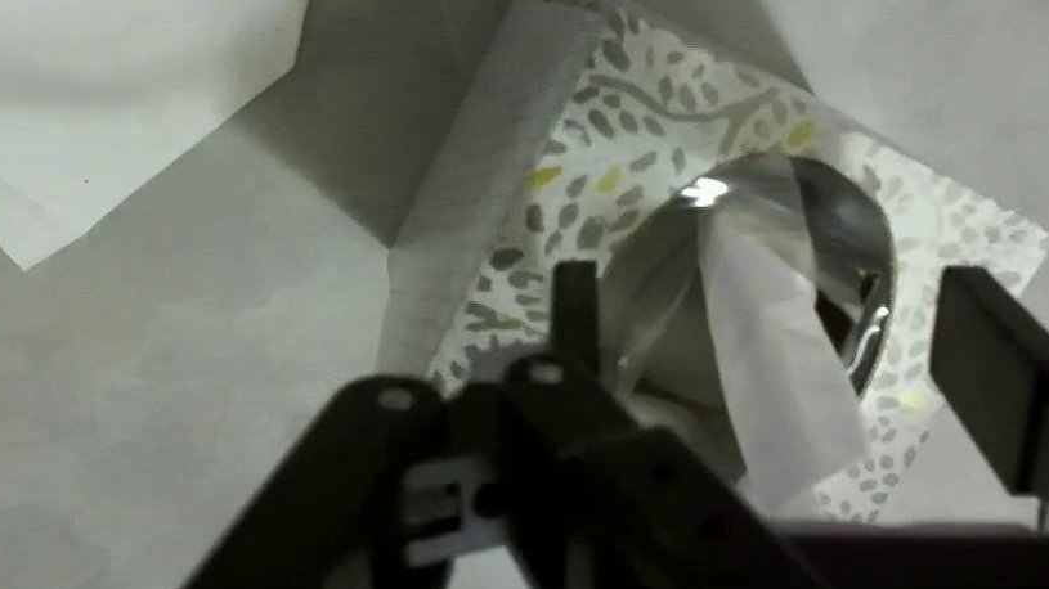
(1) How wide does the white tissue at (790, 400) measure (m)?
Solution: Something like 0.020 meters.
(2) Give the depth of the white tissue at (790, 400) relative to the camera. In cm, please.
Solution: About 15.4 centimeters from the camera.
